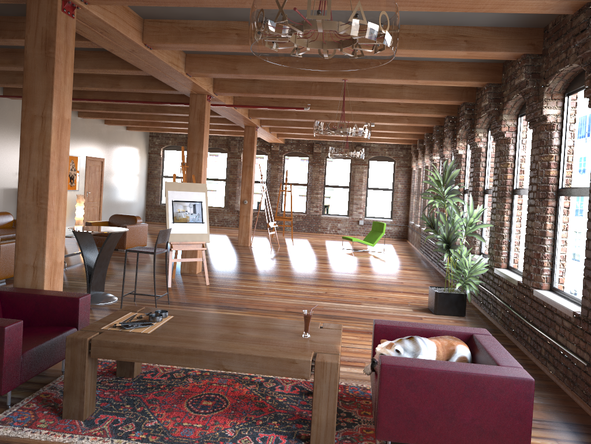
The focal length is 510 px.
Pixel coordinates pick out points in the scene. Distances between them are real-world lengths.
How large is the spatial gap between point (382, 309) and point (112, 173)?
37.3 ft

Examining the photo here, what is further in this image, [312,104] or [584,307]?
[312,104]

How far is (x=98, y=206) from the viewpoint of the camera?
15108mm

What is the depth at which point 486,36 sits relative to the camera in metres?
5.37

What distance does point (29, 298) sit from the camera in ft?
13.7

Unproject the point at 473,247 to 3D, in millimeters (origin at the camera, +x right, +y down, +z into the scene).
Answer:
(2850, 789, 8185)

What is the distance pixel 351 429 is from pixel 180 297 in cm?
411

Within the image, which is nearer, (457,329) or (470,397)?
(470,397)

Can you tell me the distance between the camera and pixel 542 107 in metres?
5.24

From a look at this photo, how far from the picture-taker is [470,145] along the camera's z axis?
8571 mm

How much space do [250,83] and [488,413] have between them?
6807mm

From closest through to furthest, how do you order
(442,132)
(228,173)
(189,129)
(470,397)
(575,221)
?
(470,397)
(575,221)
(189,129)
(442,132)
(228,173)

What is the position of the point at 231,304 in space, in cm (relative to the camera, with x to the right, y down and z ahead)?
(-84, 140, 675)

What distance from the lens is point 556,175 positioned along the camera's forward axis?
5.20 metres

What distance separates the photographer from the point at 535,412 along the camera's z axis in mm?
3861

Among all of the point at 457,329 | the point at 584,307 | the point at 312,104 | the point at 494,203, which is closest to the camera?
the point at 457,329

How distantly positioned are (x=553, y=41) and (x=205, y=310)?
4865mm

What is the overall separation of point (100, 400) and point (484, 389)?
101 inches

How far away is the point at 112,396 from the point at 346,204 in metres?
14.6

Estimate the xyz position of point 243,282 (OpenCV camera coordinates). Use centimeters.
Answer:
(-84, 137, 832)

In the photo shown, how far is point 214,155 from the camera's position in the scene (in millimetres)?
18381

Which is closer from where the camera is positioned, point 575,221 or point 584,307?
point 584,307

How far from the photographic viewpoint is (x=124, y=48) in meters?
5.95
